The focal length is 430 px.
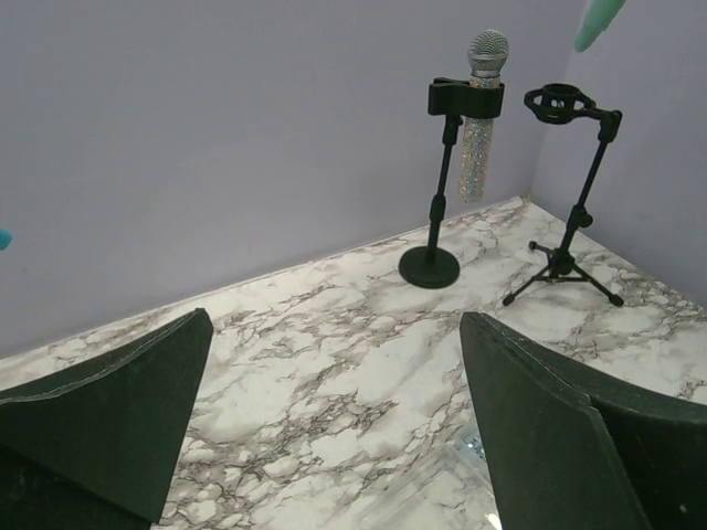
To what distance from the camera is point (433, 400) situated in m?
0.57

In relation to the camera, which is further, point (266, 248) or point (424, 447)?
point (266, 248)

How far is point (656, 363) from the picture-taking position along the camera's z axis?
626 millimetres

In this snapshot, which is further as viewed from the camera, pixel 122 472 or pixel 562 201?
pixel 562 201

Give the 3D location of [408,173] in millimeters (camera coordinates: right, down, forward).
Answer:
(98, -182, 816)

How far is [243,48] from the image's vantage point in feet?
1.84

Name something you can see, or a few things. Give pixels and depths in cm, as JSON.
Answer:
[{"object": "glittery silver microphone", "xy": [481, 123], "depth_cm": 59.2}, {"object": "round-based black stand", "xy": [430, 265], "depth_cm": 77.6}]

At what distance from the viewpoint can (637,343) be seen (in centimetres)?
65.6

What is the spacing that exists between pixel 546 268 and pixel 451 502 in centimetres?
43.0

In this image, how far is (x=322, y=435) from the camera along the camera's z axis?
53.5 centimetres

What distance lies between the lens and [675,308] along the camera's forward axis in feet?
2.35

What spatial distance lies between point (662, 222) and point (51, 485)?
3.082ft

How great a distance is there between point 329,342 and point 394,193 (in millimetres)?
329

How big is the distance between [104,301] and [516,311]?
0.65 meters

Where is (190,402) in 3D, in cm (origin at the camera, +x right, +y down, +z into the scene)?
(-5.1, 4.1, 13.3)

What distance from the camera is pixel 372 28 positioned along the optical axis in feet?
2.06

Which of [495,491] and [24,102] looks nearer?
[495,491]

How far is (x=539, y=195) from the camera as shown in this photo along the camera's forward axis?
1.00m
